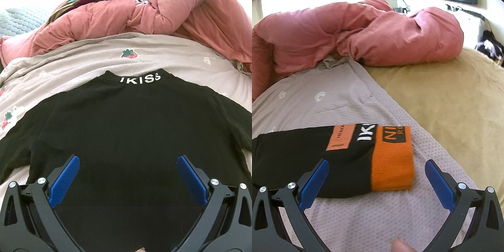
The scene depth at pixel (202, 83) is 25.4 cm.
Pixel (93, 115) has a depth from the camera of 20.8 cm.
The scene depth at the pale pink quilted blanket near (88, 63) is 29.4 cm.
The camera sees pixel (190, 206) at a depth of 11.6 cm.
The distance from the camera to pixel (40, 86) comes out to 26.8 cm.
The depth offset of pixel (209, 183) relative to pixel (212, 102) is -14.8 cm.
